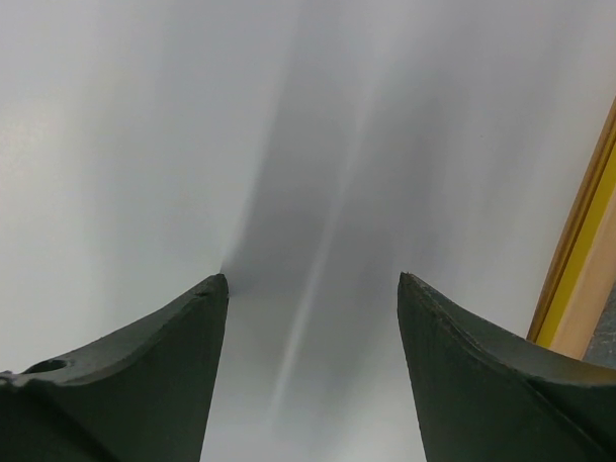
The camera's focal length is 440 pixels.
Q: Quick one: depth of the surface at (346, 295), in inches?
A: 6.3
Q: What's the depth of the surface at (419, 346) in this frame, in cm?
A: 11.8
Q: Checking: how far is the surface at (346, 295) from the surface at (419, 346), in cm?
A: 4.7
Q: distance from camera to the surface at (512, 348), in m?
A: 0.083
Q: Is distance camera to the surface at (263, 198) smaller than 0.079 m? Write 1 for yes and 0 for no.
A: 0
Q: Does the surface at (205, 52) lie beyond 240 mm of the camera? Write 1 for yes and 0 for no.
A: 0
